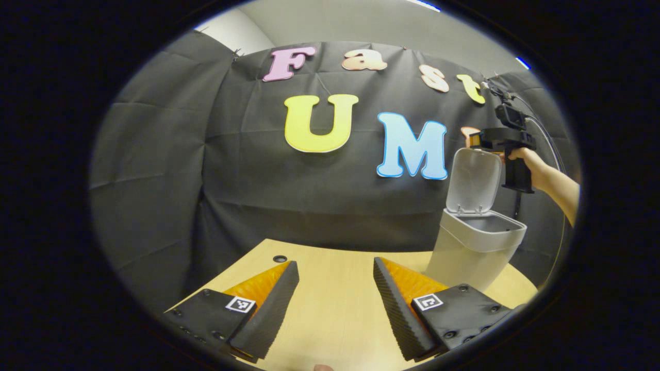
In three-dimensional space, how far apart are the pale wooden bench near x=335, y=314 and point x=386, y=161?
[A] 144.1 cm
[B] 67.7 cm
Answer: [B]
In three-dimensional space, how far apart are point x=442, y=278 and point x=423, y=167?
[A] 246.8 cm
[B] 115.8 cm
[C] 54.3 cm
[D] 25.5 cm
Answer: [C]
In three-dimensional space, how far apart are point x=263, y=105 and point x=261, y=279?
[A] 88.0 cm
[B] 29.7 cm
[C] 51.2 cm
Answer: [A]
In three-dimensional space, how far apart are point x=362, y=299 and point x=453, y=269?
[A] 28.9 cm
[B] 15.9 cm
Answer: [A]
is the camera less than 60 cm away from the pale wooden bench near x=335, y=314
[A] Yes
[B] No
Answer: [A]
